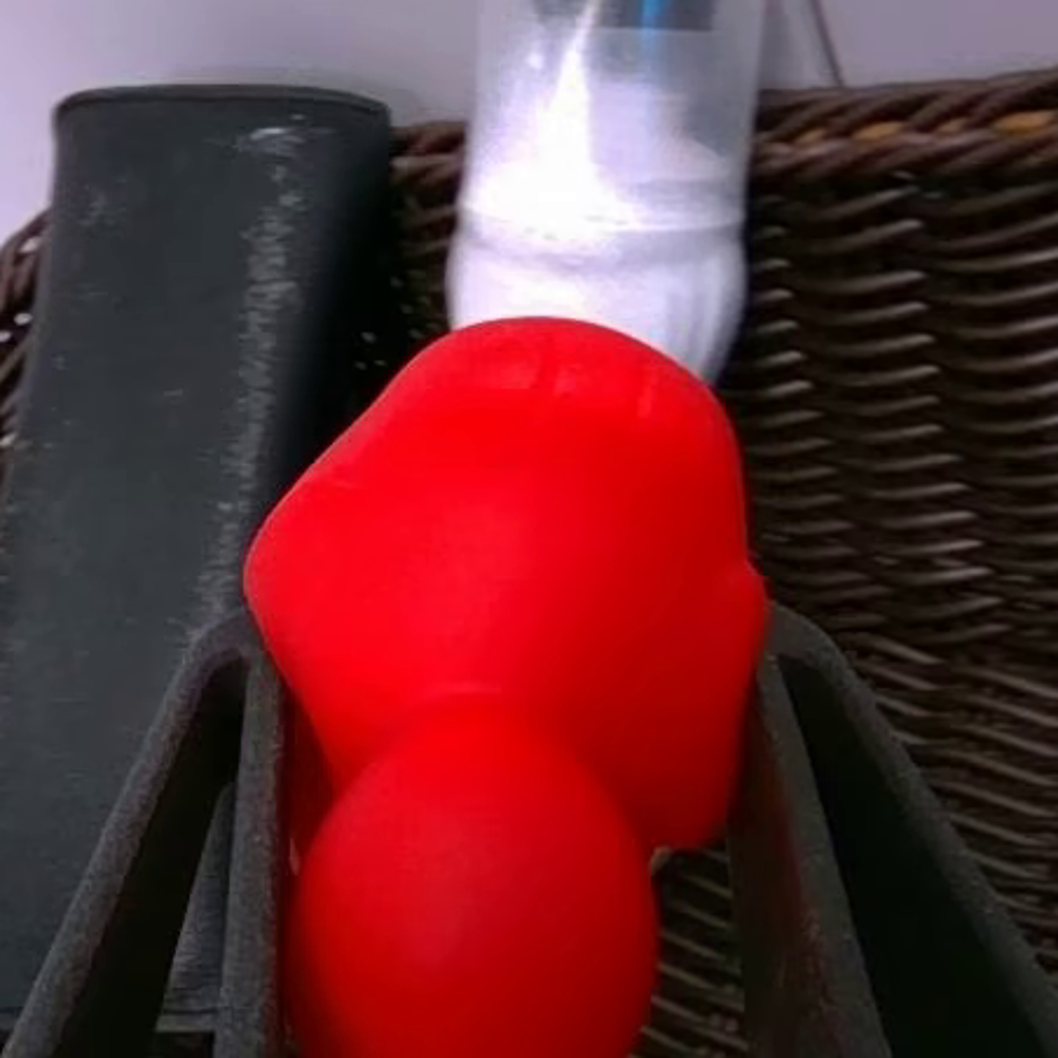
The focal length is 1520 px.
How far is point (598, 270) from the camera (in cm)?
20.9
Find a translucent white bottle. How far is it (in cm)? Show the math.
Location: (607, 120)
Endpoints: (471, 121), (751, 144)
Size in the image = √((751 - 471)² + (144 - 121)²) = 281 px
Real size ≈ 4.0 cm
Distance from the camera = focal length · real size / size in the image = 1520 · 4.0 / 281 = 21.6 cm
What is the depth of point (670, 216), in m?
0.21
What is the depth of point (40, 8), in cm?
33.2
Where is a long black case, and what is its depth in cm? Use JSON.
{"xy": [162, 450], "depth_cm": 24.9}
